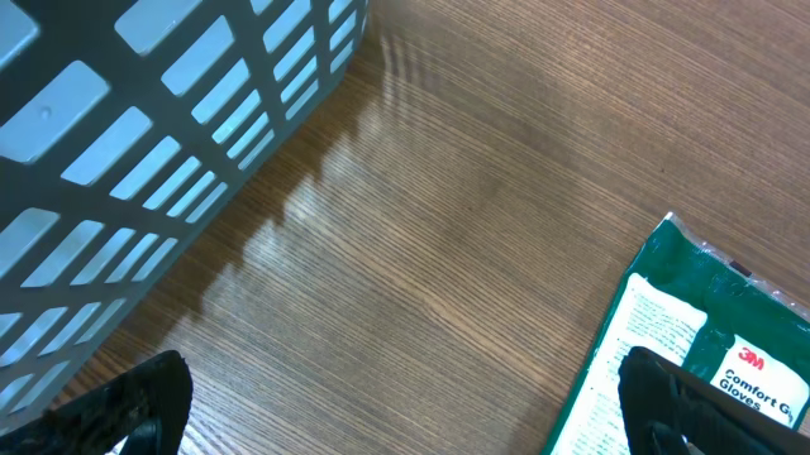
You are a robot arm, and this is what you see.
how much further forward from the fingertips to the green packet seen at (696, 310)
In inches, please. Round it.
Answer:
5 in.
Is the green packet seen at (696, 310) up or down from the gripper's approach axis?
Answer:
Down.
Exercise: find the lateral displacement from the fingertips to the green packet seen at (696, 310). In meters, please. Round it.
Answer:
0.18 m right.
